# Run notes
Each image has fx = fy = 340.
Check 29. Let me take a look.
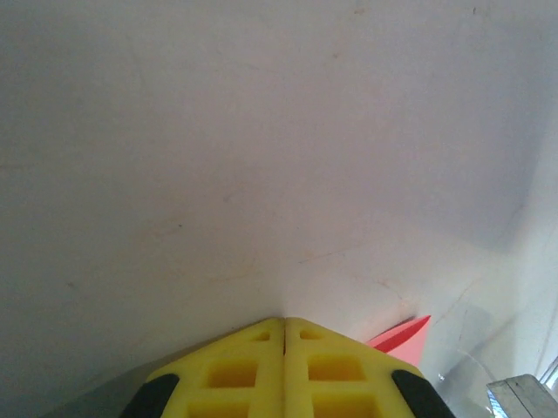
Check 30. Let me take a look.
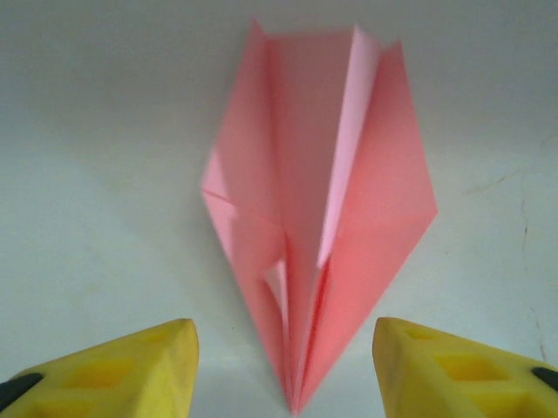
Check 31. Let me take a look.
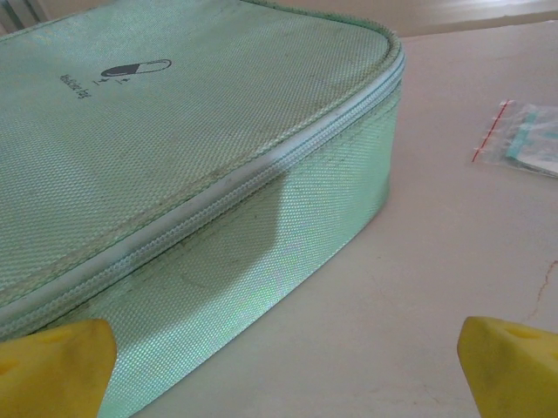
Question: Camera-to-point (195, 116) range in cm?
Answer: I'd estimate 14.6 centimeters.

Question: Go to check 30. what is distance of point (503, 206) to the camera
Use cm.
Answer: 20.1 centimeters or so.

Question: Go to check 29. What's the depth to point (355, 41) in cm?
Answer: Point (355, 41) sits about 8.1 centimeters away.

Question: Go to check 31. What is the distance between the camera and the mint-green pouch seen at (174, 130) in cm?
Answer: The mint-green pouch seen at (174, 130) sits about 14.0 centimeters away.

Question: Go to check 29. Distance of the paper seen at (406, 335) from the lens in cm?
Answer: I'd say 13.7 centimeters.

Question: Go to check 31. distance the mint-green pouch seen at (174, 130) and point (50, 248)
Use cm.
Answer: Somewhere around 6.3 centimeters.

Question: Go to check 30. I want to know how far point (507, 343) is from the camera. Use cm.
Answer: Estimated at 20.3 centimeters.

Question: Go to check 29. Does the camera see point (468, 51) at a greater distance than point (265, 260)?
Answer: Yes

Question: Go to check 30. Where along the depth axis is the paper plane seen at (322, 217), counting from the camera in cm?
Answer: Looks like 16.2 centimeters.

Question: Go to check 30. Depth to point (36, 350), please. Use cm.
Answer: I'd say 18.1 centimeters.

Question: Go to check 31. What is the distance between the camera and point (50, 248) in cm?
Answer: Estimated at 10.3 centimeters.

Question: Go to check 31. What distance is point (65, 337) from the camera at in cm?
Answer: It's about 8.0 centimeters away.

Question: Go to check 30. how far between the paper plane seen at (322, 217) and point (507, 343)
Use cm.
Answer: Roughly 14.5 centimeters in a straight line.

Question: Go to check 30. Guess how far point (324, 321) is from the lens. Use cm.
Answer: It's about 18.9 centimeters away.

